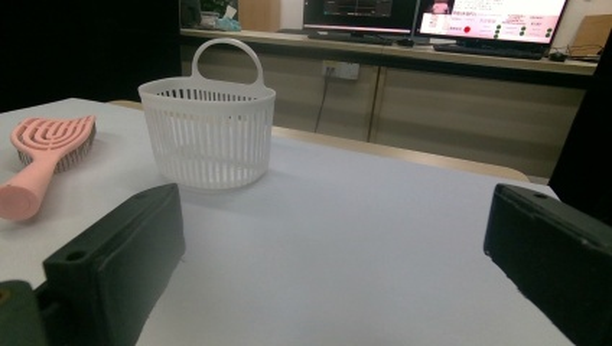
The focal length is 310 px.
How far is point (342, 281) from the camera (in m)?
0.22
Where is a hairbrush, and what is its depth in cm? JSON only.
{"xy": [45, 153], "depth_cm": 32.2}
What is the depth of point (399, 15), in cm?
159.4
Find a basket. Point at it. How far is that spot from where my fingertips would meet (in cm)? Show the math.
Where the fingertips would meet: at (330, 190), depth ≈ 11.2 cm
Basket: at (210, 137), depth ≈ 29.4 cm
Forward = object depth - fingertip depth = 29.4 - 11.2 = 18.2 cm
Right of the fingertips ≈ -9.8 cm
Down from the fingertips ≈ -3.9 cm
Total distance = sqrt(forward^2 + right^2 + down^2) = sqrt(18.2^2 + (-9.8)^2 + (-3.9)^2) = 21.0 cm
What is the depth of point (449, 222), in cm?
29.4
